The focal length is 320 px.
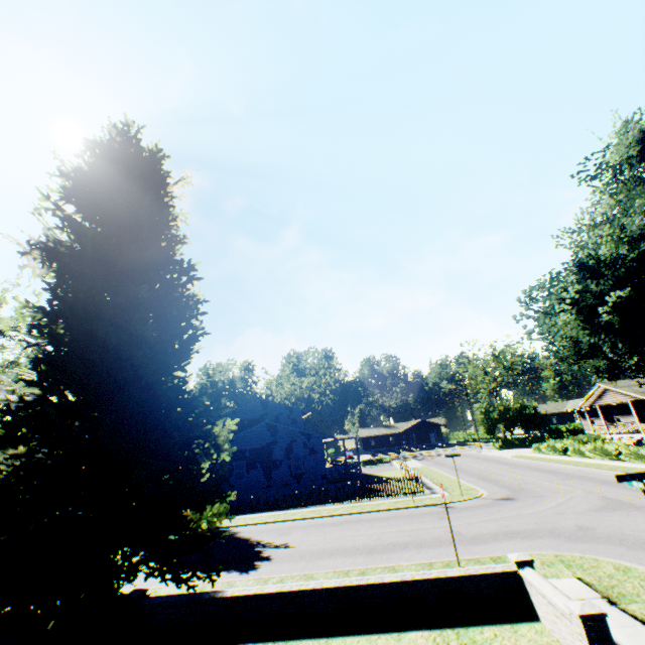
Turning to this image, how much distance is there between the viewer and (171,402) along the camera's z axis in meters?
9.19

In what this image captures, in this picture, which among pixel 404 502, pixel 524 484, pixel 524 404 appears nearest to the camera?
pixel 404 502

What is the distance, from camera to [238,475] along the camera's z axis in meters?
36.5

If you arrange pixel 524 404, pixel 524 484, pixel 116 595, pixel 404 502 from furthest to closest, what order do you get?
pixel 524 404 > pixel 524 484 > pixel 404 502 > pixel 116 595

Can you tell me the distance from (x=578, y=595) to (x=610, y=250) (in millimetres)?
24690

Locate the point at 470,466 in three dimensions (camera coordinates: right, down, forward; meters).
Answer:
(15.61, 15.18, 34.09)

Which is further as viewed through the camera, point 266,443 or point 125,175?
point 266,443

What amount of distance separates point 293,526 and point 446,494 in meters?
10.0

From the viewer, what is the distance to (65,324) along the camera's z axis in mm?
8766

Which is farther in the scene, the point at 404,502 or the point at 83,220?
the point at 404,502

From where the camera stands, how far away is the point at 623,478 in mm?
7746

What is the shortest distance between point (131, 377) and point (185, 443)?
9.40 ft

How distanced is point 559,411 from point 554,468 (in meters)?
62.3

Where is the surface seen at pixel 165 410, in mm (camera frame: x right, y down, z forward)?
(-4328, 2435, 8906)

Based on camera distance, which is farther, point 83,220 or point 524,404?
point 524,404

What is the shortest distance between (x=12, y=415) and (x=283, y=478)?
77.7 ft

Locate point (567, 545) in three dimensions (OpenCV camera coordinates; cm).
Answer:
(808, 735, 1062)

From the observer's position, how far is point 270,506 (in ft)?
75.4

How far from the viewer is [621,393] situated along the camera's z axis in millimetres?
34312

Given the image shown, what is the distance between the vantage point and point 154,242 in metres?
10.5

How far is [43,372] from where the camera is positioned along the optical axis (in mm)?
8055

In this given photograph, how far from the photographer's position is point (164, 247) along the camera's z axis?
10250mm

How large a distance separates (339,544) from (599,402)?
39.7 m
